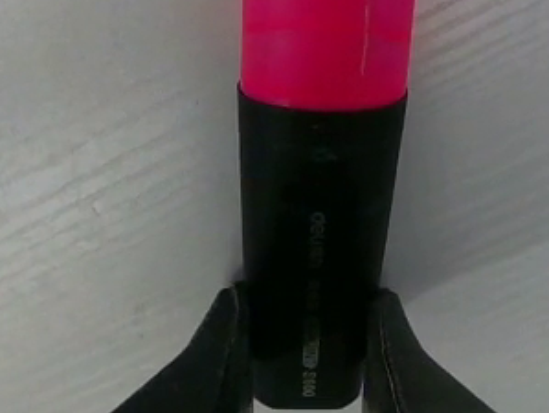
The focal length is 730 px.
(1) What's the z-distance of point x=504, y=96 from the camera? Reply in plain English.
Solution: About 12.6 centimeters.
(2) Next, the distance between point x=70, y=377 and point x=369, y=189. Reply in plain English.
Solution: ~8.4 centimeters
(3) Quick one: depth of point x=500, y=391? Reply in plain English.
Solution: Somewhere near 16.4 centimeters.
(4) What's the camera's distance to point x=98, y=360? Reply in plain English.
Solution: I'd say 16.0 centimeters.
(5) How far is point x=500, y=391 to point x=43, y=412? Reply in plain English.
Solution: Somewhere around 10.4 centimeters.
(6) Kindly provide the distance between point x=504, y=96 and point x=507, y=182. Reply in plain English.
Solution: 1.8 centimeters or so.
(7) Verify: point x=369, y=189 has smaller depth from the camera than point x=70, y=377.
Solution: Yes.
